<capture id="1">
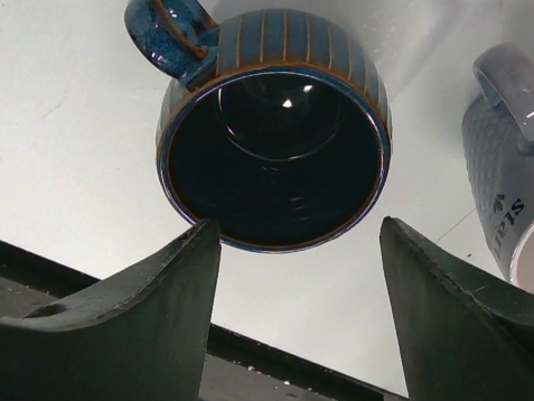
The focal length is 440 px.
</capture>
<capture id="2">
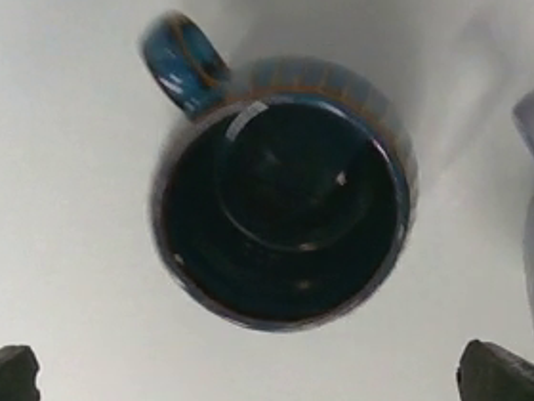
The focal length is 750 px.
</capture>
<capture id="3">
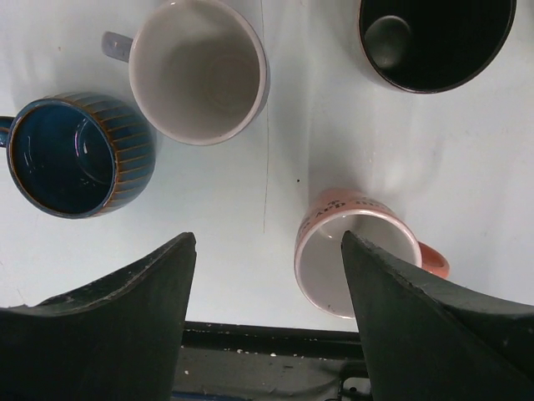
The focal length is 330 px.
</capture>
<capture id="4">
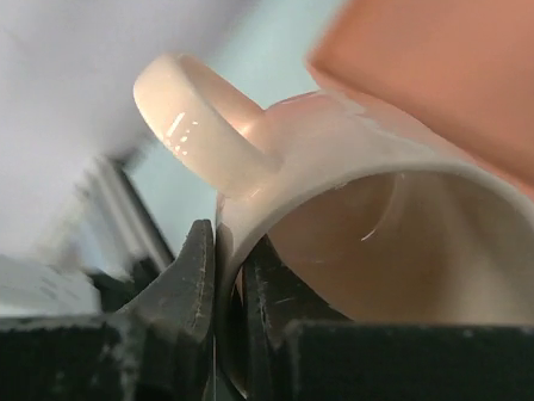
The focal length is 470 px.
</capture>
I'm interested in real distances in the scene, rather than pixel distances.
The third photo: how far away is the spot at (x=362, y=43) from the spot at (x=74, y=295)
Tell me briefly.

Roughly 14.9cm.

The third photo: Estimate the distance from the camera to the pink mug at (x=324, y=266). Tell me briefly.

About 22.5cm from the camera.

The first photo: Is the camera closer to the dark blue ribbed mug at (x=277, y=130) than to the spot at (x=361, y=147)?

No

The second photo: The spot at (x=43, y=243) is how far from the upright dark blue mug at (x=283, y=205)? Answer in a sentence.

The distance is about 9.9cm.

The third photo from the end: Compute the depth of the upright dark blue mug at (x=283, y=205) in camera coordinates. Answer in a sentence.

I'd say 27.9cm.

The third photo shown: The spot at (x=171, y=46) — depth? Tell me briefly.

About 17.5cm from the camera.

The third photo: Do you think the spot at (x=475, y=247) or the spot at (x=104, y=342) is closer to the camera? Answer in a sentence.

The nearer one is the spot at (x=104, y=342).

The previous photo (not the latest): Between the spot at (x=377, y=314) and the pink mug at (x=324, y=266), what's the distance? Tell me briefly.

~12.2cm

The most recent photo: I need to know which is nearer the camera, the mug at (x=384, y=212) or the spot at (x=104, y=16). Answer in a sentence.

The mug at (x=384, y=212) is in front.

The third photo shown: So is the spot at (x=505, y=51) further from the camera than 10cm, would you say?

Yes

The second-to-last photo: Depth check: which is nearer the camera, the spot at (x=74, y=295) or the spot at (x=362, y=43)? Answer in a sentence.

The spot at (x=74, y=295) sits closer.

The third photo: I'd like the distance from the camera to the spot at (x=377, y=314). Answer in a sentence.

The depth is 10.4cm.

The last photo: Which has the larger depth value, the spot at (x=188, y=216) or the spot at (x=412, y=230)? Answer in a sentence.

The spot at (x=188, y=216) is deeper.

